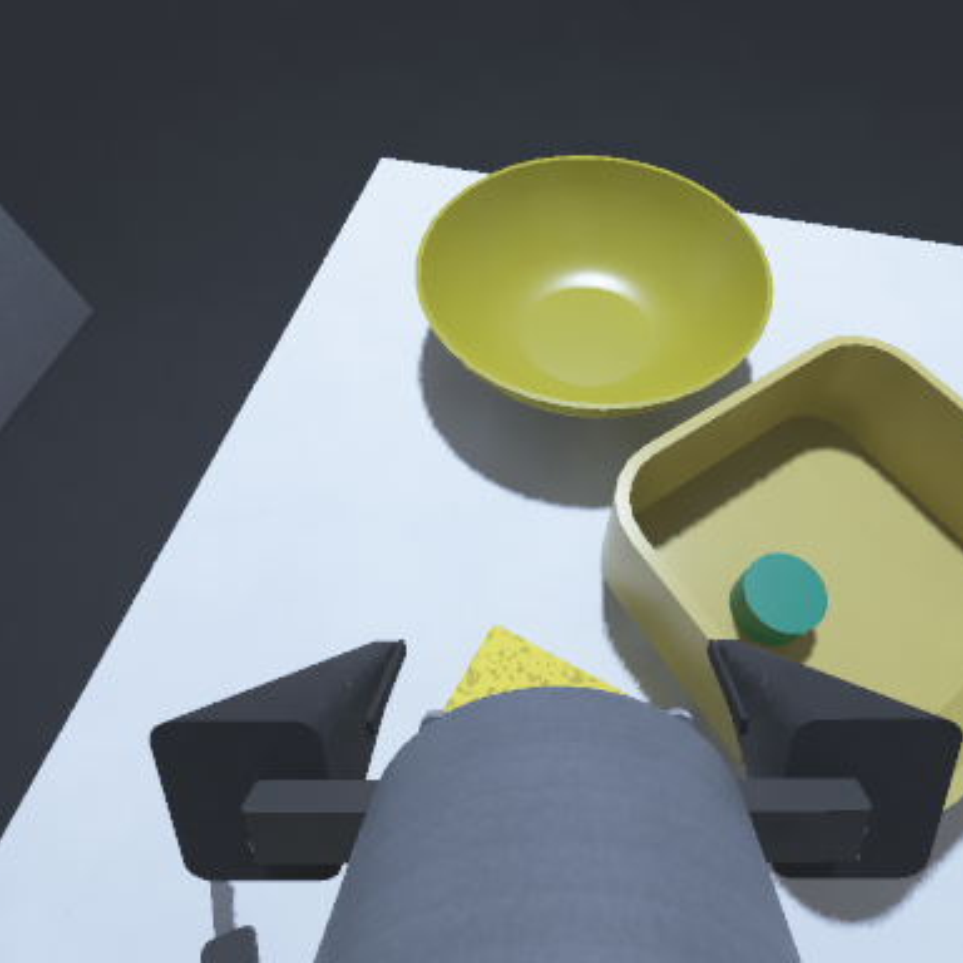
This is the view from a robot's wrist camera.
Q: Along the gripper's pointing direction, how far is the fingertip plane from the key? No need to be exact.
A: 3 centimeters.
Q: For the key, what's the left/right correction for the gripper? No need to be exact.
A: 12 centimeters left.
Q: How far apart sideways are the gripper tips and the bin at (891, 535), and in what direction? No need to be exact.
A: 17 centimeters right.
Q: How much space is there between your fingertips and the bowl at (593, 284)? No need to be exact.
A: 30 centimeters.
Q: Would a move to the left bring the gripper in line with the cylinder?
A: Nope.
